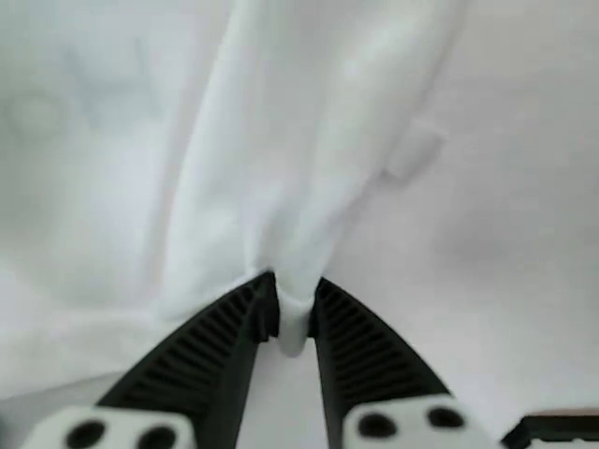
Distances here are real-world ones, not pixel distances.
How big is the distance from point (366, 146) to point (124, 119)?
0.198 feet

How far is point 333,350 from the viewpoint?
110 millimetres

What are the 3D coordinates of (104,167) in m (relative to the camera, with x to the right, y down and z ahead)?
(-0.047, -0.014, 0.103)

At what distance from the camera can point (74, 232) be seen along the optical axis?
111 mm

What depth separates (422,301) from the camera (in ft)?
0.402

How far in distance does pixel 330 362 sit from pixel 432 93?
7.0 cm

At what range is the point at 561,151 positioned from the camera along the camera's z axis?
0.335 ft

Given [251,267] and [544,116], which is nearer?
[544,116]

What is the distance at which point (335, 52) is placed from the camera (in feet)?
0.351

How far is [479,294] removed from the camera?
0.122 meters

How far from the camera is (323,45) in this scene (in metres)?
0.106

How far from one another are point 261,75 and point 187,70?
0.022m

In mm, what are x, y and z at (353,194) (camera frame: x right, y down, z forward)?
(15, -8, 118)

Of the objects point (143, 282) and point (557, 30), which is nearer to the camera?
point (557, 30)

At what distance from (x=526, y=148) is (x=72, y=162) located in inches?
4.28

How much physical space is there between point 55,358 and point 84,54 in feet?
0.343

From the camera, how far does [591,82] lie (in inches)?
3.73

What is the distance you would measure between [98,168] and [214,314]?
0.164ft

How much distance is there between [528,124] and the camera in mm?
99

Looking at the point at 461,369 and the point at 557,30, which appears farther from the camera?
the point at 461,369

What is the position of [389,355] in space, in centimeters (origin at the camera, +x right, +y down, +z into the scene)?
(2.3, 3.3, 10.6)
